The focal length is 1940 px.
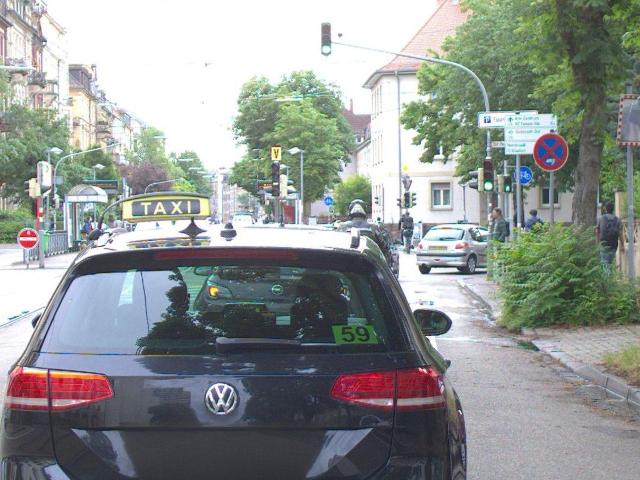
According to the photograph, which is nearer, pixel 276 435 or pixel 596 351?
pixel 276 435

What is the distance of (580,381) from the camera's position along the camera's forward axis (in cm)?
1906

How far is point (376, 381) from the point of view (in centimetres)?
644

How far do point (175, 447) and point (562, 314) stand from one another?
71.4 ft

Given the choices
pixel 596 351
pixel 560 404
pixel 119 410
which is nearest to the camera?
pixel 119 410

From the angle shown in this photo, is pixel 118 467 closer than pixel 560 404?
Yes

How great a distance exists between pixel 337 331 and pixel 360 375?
0.17 m

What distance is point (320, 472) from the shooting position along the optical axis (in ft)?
21.2

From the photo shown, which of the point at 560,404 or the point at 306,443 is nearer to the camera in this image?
the point at 306,443

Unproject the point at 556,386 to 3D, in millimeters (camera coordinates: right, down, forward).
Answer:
(2235, 1375, 18411)

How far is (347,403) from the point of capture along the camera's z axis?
254 inches

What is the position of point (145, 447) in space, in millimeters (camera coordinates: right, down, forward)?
(-572, 676, 6360)

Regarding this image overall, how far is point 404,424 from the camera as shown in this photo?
6399 mm

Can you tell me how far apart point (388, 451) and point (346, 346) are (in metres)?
0.38

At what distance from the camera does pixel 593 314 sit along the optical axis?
27672 mm

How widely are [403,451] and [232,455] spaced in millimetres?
569

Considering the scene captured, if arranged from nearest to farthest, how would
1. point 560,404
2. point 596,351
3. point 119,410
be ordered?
point 119,410, point 560,404, point 596,351

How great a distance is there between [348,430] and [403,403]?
0.87 ft

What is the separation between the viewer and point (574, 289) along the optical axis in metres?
27.8

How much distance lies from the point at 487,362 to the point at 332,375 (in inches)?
589

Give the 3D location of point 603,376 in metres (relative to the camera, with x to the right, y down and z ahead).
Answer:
(2.83, 1.35, 19.46)

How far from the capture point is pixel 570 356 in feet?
73.4

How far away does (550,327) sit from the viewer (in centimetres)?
2769
